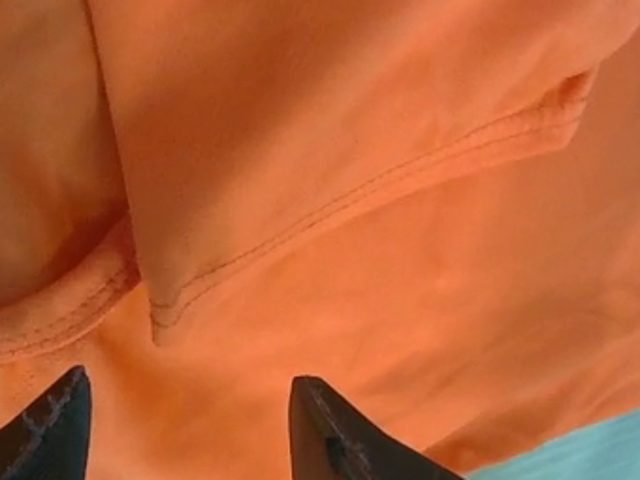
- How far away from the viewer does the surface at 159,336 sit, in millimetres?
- Roughly 167 millimetres.
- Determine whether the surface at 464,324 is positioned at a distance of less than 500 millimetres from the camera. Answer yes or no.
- Yes.
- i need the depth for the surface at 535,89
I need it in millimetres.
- The depth is 212 millimetres.
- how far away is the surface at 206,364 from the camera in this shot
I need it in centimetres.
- Estimated at 21.5 centimetres.
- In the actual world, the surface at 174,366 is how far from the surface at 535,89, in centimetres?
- Around 12.5 centimetres, point to point.
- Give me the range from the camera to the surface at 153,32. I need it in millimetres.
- 147 millimetres or so.
